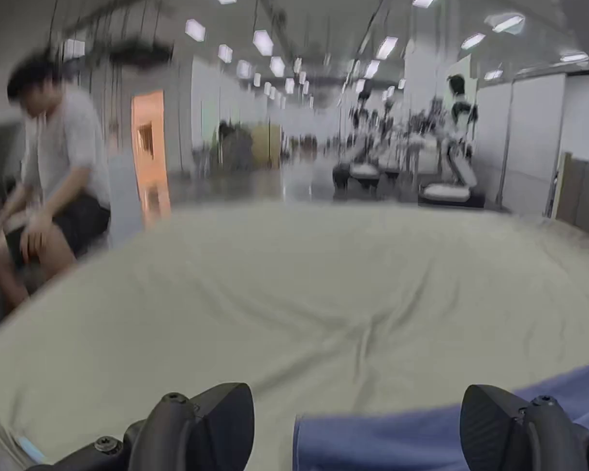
From the lens, the spot at (189, 349) is about 0.35 meters away.
In this photo, of the spot at (553, 138) and the spot at (390, 190), the one closer to the camera is the spot at (553, 138).
The actual distance between the spot at (390, 190) and the spot at (448, 147) is close to 1.73 meters.
Subtracting the depth of the spot at (306, 445) from that of the spot at (439, 85) gives 4.83 meters.
Of the spot at (448, 147) and the spot at (249, 252), the one in front from the camera's view is the spot at (249, 252).
The spot at (249, 252) and the spot at (553, 138) sit about 3.16 meters from each other.
